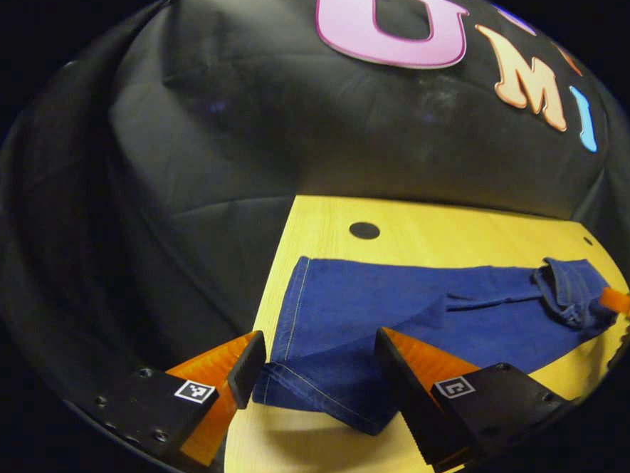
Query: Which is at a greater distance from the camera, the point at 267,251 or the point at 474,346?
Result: Farther: the point at 267,251
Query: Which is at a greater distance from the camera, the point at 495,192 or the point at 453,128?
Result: Farther: the point at 495,192
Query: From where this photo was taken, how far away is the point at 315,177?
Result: Somewhere near 43.0 cm.
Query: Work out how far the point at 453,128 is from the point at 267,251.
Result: Straight line: 52.7 cm.
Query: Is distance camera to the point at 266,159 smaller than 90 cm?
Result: Yes.
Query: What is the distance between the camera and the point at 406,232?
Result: It's 38.8 cm away.
